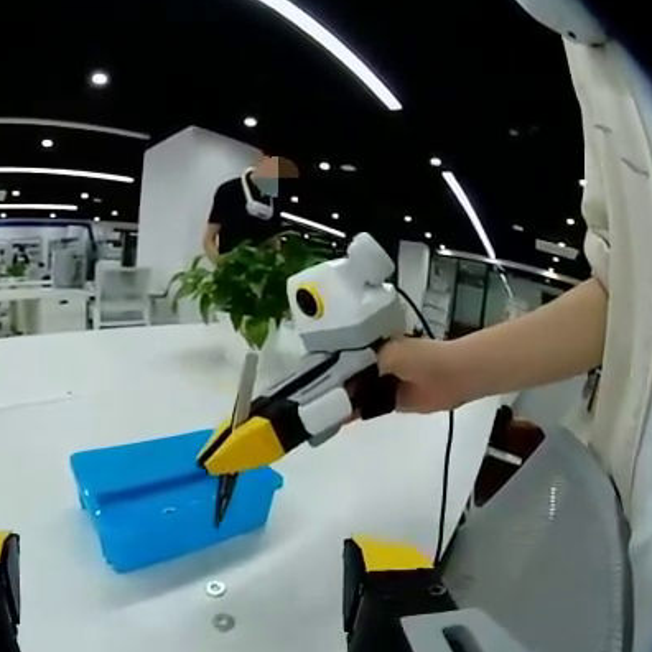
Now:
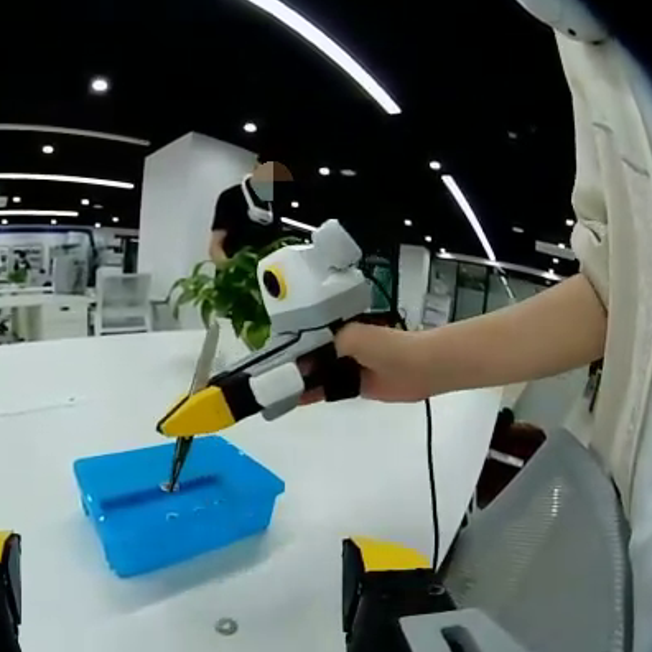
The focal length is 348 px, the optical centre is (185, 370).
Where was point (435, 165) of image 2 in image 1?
[436, 162]
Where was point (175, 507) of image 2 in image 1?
[172, 502]
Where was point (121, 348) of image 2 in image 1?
[120, 342]
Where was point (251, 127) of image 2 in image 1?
[251, 122]
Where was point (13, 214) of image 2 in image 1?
[12, 208]
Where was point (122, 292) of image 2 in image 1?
[121, 285]
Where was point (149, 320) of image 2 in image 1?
[147, 313]
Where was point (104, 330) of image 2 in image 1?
[103, 323]
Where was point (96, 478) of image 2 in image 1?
[93, 472]
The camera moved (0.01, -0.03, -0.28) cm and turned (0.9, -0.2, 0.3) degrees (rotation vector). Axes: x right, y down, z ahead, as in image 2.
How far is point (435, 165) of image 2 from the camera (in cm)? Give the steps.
Match in image 1: (436, 162)
Lens distortion: too large to triangulate
Depth by eye ≈ 243.8 cm
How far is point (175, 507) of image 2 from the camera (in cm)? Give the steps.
Match in image 1: (172, 502)
Lens distortion: too large to triangulate
Depth by eye ≈ 33.6 cm
